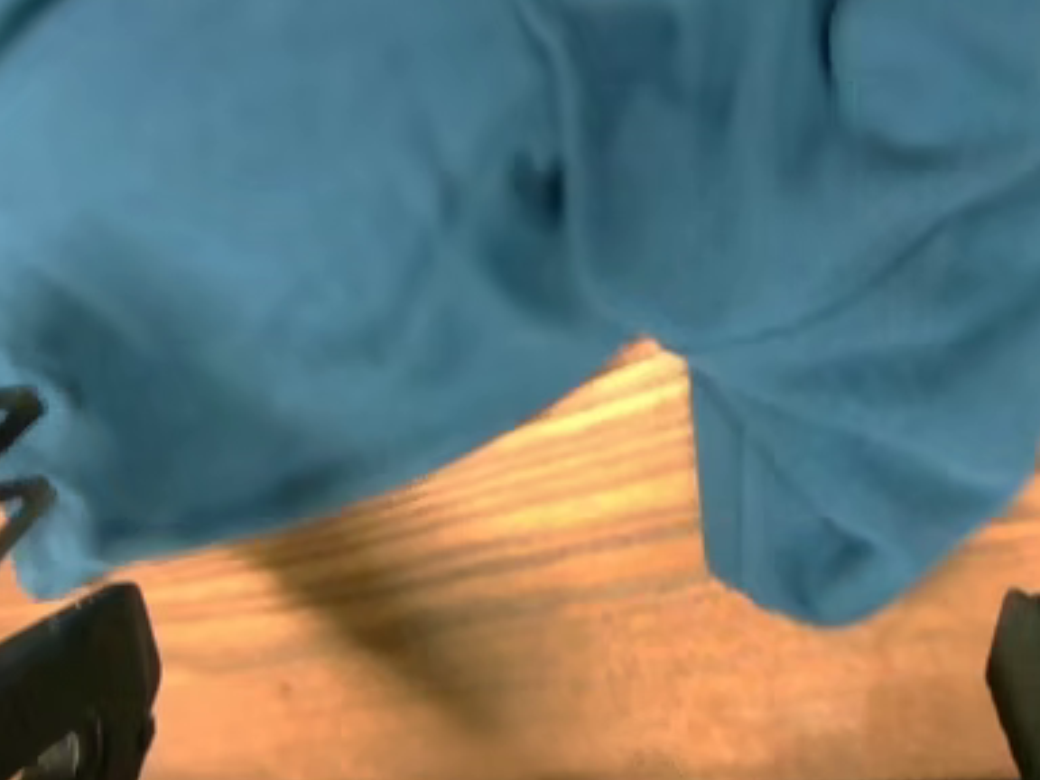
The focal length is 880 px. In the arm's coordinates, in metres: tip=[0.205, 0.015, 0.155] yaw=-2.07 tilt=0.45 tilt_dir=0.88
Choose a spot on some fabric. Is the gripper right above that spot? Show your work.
Fabric: pixel (339, 117)
Spot straight below the gripper: (849, 270)
Gap right in the image ≈ -0.181 m
Gap up in the image ≈ 0.023 m
Image right, in the arm's axes = (cos(yaw), sin(yaw)) = (cos(-2.07), sin(-2.07)) = (-0.479, -0.878)
Image up, in the arm's axes = (-sin(yaw), cos(yaw)) = (0.878, -0.479)
Move = gap right · image right + gap up · image up = -0.181 · (-0.479, -0.878) + 0.023 · (0.878, -0.479) = (0.107, 0.148) m
New position = tip + move = (0.205, 0.015) + (0.107, 0.148) = (0.312, 0.163) m
Length of the move = √(0.107² + 0.148²) = 0.183 m
Lined up (within 0.02 m)? 0.183 ≥ 0.02, so no
